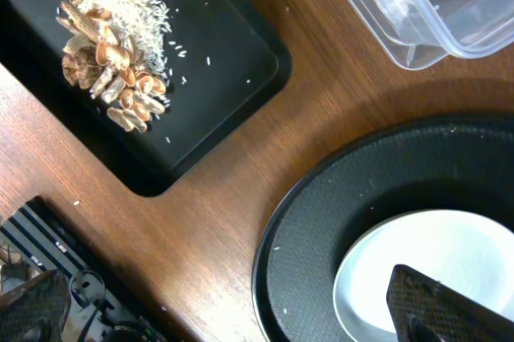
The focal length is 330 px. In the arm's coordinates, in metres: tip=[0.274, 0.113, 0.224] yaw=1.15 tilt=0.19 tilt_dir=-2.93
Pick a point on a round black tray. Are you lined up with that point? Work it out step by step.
Round black tray: pixel (464, 162)
Spot straight below the gripper: (258, 130)
Error right in the image ≈ 0.191 m
Error up in the image ≈ -0.023 m
Image right, in the arm's axes = (cos(yaw), sin(yaw)) = (cos(1.15), sin(1.15)) = (0.408, 0.913)
Image up, in the arm's axes = (-sin(yaw), cos(yaw)) = (-0.913, 0.408)
Move = error right * image right + error up * image up = 0.191 * (0.408, 0.913) + (-0.023) * (-0.913, 0.408) = (0.099, 0.165) m
Goal = tip + move = (0.274, 0.113) + (0.099, 0.165) = (0.373, 0.278) m
Distance to move = sqrt(0.099^2 + 0.165^2) = 0.192 m
Lined up (within 0.02 m)? 0.192 >= 0.02, so no
